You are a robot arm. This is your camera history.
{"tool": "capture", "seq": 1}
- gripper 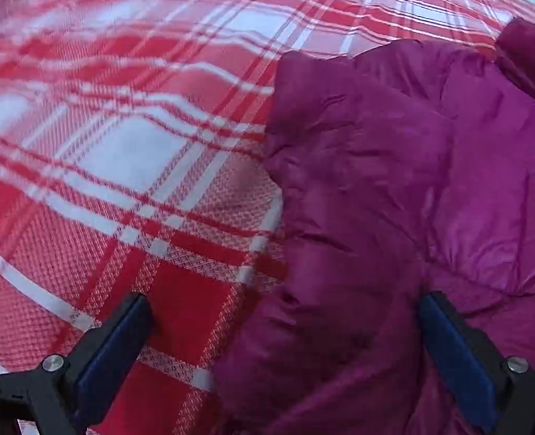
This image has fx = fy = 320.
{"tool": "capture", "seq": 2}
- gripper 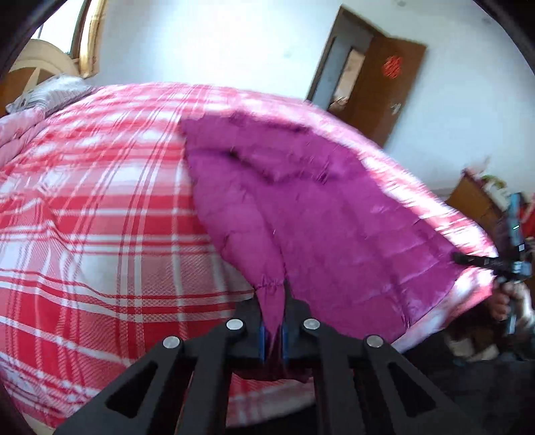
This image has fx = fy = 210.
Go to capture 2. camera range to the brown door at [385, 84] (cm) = 179.9
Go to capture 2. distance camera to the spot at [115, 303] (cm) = 14.2
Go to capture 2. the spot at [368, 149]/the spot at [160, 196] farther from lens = spot at [368, 149]
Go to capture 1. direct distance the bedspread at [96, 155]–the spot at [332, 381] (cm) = 15.5
